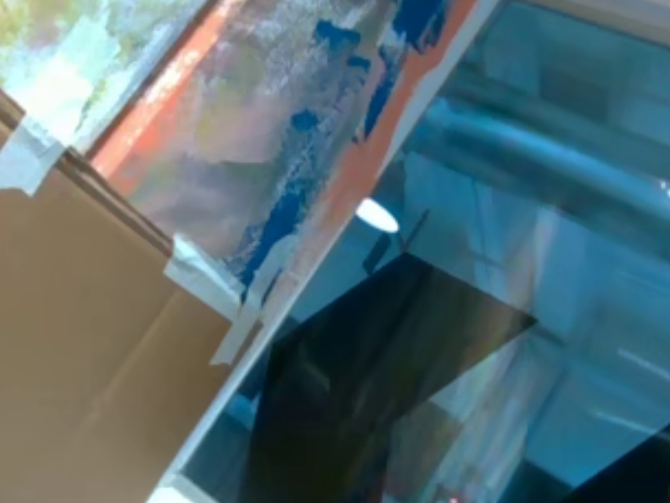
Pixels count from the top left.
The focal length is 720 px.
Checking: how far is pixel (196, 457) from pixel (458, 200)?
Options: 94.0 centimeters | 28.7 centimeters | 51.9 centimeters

51.9 centimeters

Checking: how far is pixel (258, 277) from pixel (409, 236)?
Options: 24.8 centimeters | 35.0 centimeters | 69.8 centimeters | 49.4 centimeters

24.8 centimeters

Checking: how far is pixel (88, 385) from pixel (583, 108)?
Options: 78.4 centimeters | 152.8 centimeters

78.4 centimeters

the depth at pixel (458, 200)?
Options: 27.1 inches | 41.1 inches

41.1 inches

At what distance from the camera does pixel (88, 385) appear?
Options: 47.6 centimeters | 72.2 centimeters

72.2 centimeters

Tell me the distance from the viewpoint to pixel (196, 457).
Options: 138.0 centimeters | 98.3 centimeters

98.3 centimeters

